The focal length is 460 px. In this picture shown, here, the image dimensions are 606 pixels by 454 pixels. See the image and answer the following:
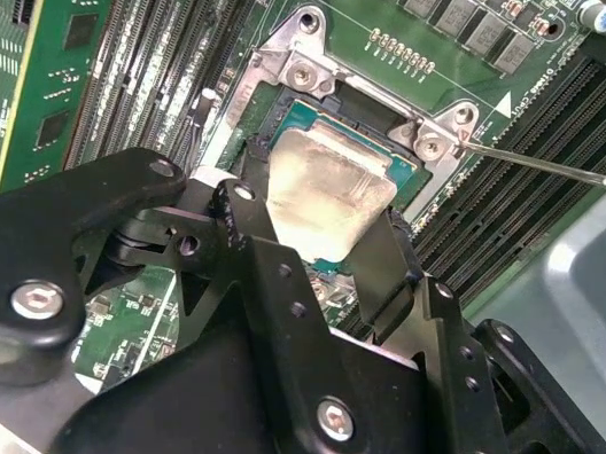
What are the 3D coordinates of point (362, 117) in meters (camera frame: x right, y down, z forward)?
(0.018, -0.034, 0.142)

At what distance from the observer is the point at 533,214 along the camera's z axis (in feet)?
0.538

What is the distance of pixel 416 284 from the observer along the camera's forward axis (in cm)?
12.6

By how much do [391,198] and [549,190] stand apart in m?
0.057

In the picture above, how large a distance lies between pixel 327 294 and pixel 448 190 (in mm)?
60

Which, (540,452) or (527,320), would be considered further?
(527,320)

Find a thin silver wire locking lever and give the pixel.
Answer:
[554, 167]

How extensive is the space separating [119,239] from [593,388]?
0.142 m

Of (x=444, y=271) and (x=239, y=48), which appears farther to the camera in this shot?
(x=444, y=271)

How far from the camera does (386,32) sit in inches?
5.07

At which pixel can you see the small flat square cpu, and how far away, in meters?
[333,186], 0.145 meters

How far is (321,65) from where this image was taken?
0.130 metres

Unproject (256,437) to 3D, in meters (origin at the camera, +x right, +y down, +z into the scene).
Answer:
(-0.006, 0.029, 0.061)

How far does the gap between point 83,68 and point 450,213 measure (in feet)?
0.413

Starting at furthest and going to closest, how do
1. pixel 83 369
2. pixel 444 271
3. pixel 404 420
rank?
1. pixel 83 369
2. pixel 444 271
3. pixel 404 420

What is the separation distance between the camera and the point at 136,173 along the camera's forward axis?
9.7 cm

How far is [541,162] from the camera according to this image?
11.9 cm

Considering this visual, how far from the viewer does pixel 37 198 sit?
0.076 m

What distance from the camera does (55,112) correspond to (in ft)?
0.401
